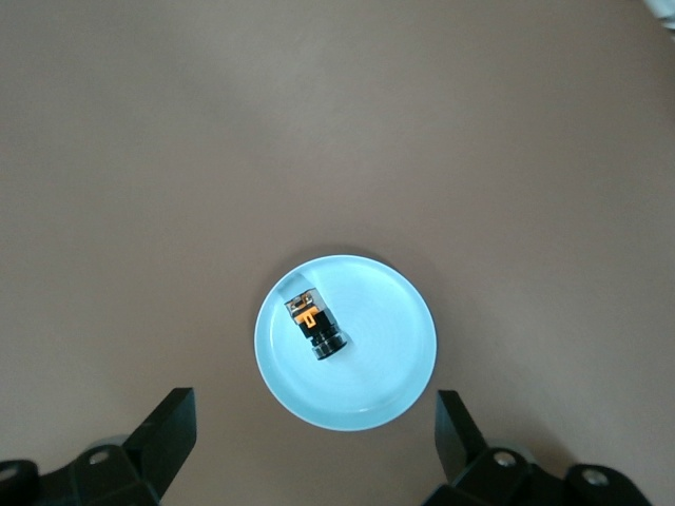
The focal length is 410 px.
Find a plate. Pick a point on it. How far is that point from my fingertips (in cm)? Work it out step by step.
Where the fingertips would meet: pixel (315, 411), depth: about 16.4 cm
Plate: pixel (357, 389), depth: about 43.6 cm
Ahead = object depth - fingertip depth = 43.6 - 16.4 = 27.2 cm
Right of the fingertips: about 2.8 cm
Down from the fingertips: about 7.9 cm
Total distance = sqrt(ahead^2 + right^2 + down^2) = sqrt(27.2^2 + 2.8^2 + 7.9^2) = 28.5 cm
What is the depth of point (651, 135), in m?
0.388
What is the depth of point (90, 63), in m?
0.422
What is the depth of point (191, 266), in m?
0.441
